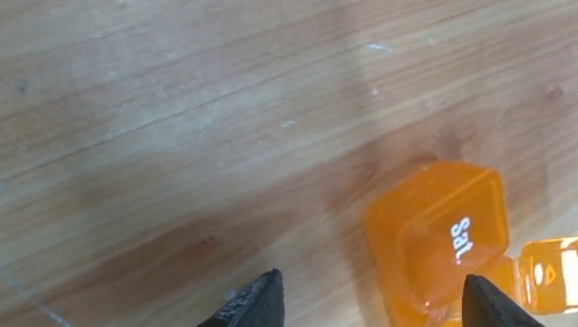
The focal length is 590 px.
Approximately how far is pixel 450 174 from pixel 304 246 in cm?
4.5

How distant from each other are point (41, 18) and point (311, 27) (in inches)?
2.31

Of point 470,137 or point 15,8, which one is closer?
point 15,8

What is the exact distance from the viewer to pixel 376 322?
6.86 inches

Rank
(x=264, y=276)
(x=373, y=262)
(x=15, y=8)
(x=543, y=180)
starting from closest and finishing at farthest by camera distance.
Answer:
(x=15, y=8) → (x=264, y=276) → (x=373, y=262) → (x=543, y=180)

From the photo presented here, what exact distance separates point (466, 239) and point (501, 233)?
1.5cm

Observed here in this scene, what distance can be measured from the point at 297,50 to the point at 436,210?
0.173 ft

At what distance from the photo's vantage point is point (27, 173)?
0.121m

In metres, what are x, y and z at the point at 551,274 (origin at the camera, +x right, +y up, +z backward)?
(0.079, -0.033, -0.164)

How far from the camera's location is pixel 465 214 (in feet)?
0.496

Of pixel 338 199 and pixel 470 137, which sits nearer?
pixel 338 199

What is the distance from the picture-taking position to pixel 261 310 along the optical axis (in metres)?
0.117

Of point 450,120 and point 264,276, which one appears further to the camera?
point 450,120

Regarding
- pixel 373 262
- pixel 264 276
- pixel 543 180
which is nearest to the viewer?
pixel 264 276

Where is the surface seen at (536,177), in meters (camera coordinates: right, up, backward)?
(0.090, -0.005, -0.202)

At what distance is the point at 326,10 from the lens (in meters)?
0.148

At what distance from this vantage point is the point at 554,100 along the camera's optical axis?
19.9 centimetres

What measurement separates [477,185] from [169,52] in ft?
0.274

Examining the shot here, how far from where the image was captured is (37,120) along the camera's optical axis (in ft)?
0.396

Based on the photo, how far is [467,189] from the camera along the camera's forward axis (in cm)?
15.1

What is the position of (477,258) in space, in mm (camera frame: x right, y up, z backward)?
(53, -27, -157)

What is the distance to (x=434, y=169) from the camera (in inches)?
6.55

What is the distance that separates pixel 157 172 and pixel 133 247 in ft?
0.058
